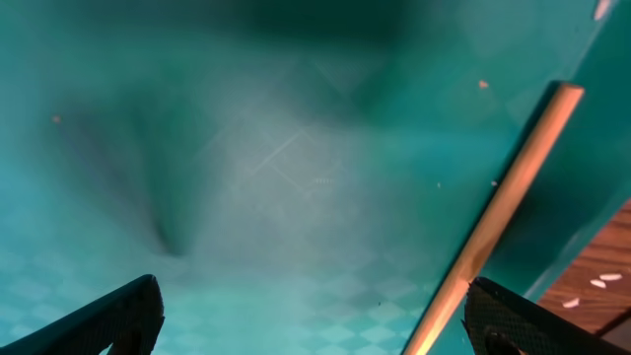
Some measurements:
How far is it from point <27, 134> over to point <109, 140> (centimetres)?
2 cm
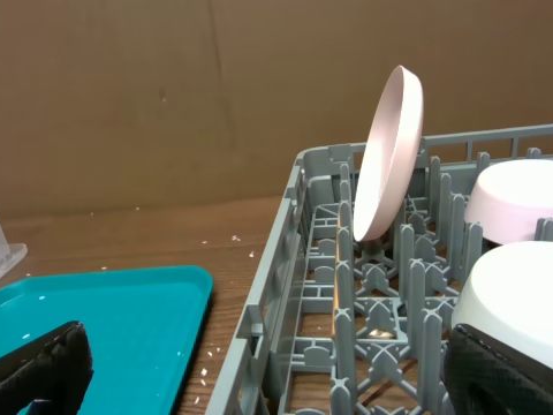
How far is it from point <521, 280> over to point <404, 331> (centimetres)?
11 cm
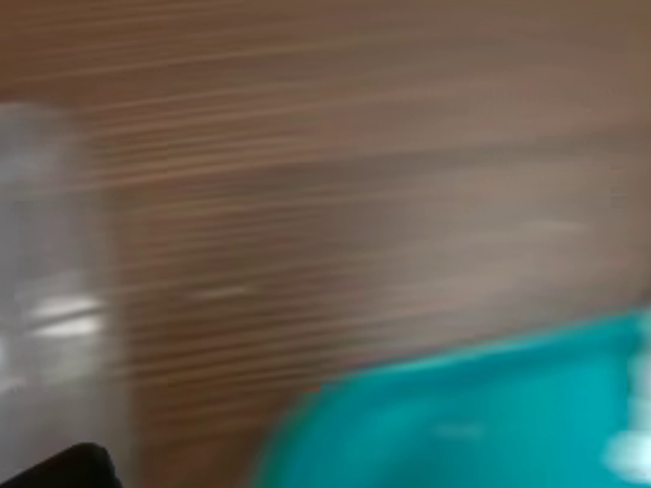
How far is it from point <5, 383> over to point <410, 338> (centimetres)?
13 cm
